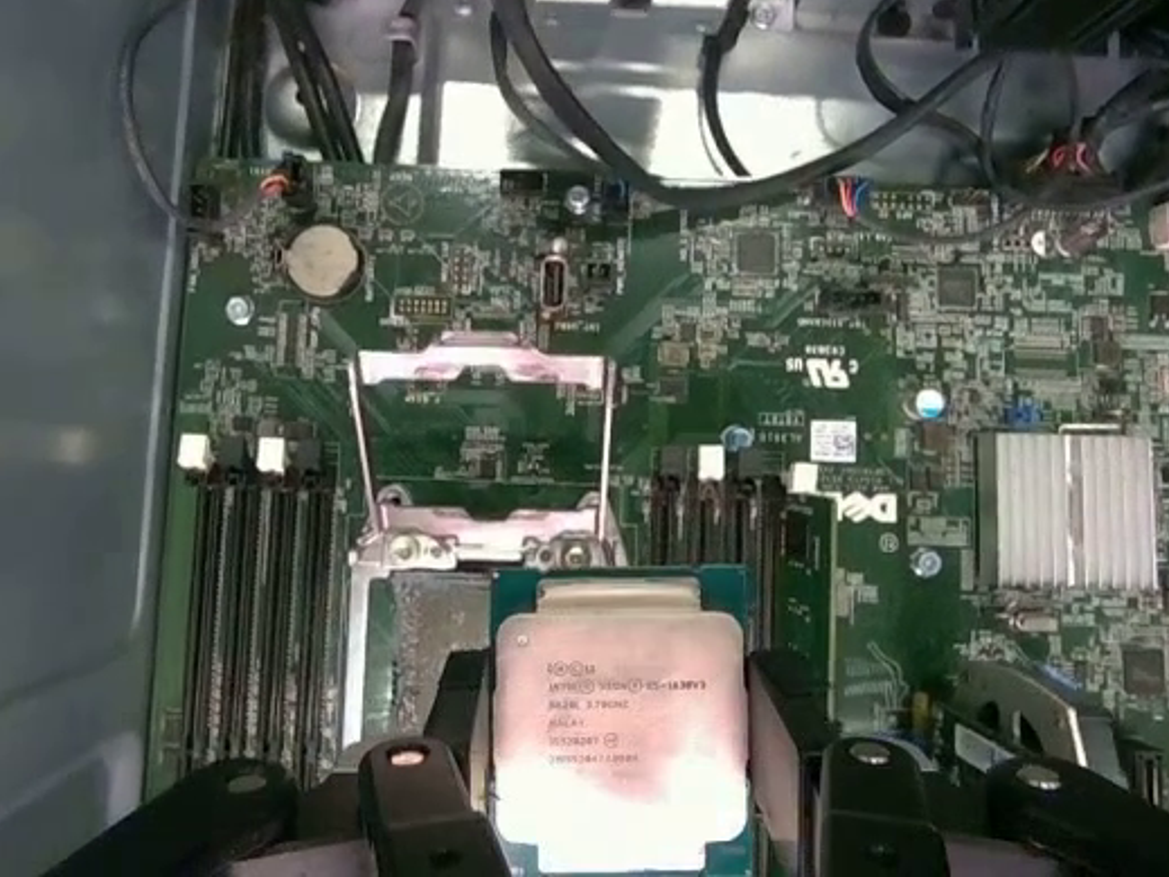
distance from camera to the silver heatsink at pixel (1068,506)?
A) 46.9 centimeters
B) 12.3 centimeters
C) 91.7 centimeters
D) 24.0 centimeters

D

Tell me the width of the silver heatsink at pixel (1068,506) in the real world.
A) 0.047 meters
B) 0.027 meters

A

